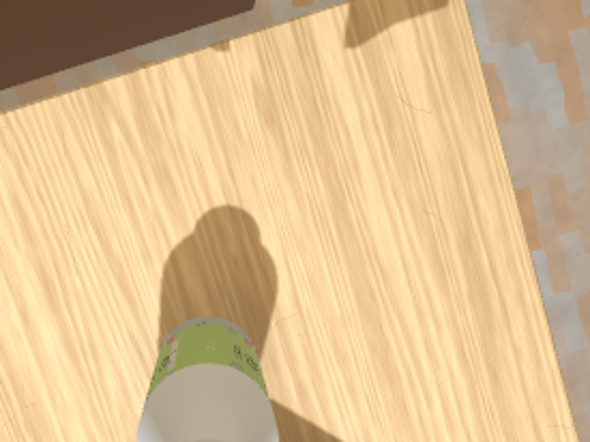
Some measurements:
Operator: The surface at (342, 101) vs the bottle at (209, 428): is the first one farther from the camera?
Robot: yep
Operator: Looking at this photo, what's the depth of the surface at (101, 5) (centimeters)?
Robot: Its depth is about 75.5 centimeters.
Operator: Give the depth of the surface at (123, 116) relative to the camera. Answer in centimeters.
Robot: 29.7 centimeters, roughly.
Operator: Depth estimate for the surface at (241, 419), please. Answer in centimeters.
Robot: Somewhere near 20.6 centimeters.
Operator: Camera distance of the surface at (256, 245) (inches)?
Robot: About 12.3 inches from the camera.
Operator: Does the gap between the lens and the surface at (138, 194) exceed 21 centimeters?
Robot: yep
